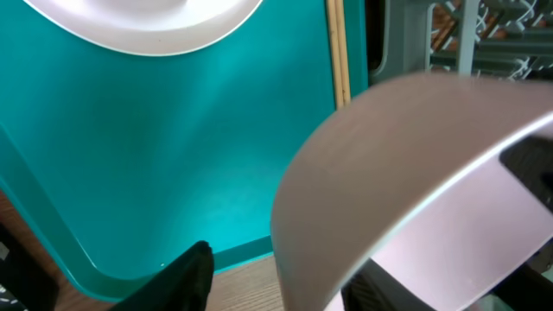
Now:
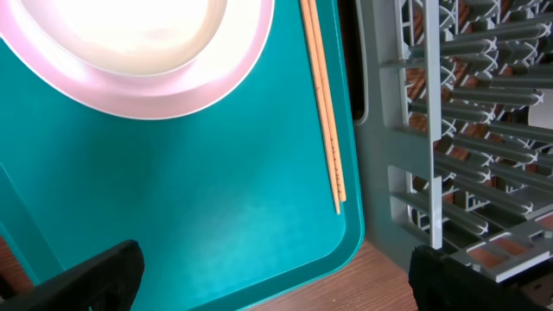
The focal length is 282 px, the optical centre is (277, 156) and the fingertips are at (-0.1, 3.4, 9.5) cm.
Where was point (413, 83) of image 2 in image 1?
[437, 31]
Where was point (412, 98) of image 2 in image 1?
[434, 48]
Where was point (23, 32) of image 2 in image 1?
out of view
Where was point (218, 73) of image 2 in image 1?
[221, 8]
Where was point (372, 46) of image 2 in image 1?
out of view
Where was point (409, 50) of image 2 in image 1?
out of view
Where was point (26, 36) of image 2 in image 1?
out of view
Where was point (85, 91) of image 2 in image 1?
[79, 21]
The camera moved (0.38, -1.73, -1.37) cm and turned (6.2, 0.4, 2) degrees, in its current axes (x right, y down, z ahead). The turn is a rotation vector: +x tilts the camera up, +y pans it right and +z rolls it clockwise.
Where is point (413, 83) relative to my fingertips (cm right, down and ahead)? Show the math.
Same point in image 1: (437, 31)
Lens distortion: small
With the camera's turn undone = (437, 31) rotated by (-6.2, -0.4, -2) degrees = (424, 61)
Shift in y = 61 - 83 = -22 px
Pixels from centre = 61 - 156 = -95 px
Depth = (focal length * move down - pixels from centre * move ahead) / shift = (282 * (-1.73) - (-95) * (-1.37)) / (-22) = (-487.86 - 130.15) / (-22) = -618.01 / (-22) = 28.1 cm
Right of the camera ~ 13.7 cm
Down from the camera ~ -7.3 cm
Offset = (right, down, depth) - fingertips = (13.7, -7.3, 28.1) - (-0.1, 3.4, 9.5) = (13.8, -10.7, 18.6) cm
Is that point where the fingertips would close? no
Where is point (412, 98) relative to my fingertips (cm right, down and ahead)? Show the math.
Same point in image 1: (434, 48)
Lens distortion: small
With the camera's turn undone = (434, 48) rotated by (-6.2, -0.4, -2) degrees = (423, 77)
Shift in y = 77 - 98 = -21 px
Pixels from centre = 77 - 156 = -79 px
Depth = (focal length * move down - pixels from centre * move ahead) / shift = (282 * (-1.73) - (-79) * (-1.37)) / (-21) = (-487.86 - 108.23) / (-21) = -596.09 / (-21) = 28.4 cm
Right of the camera = (x - centre x) * depth / focal length = (412 - 277) * 28.4 / 282 = 13.6 cm
Down from the camera = (y - centre y) * depth / focal length = (98 - 156) * 28.4 / 282 = -5.8 cm
Offset = (right, down, depth) - fingertips = (13.6, -5.8, 28.4) - (-0.1, 3.4, 9.5) = (13.7, -9.2, 18.9) cm
Is that point where the fingertips would close? no
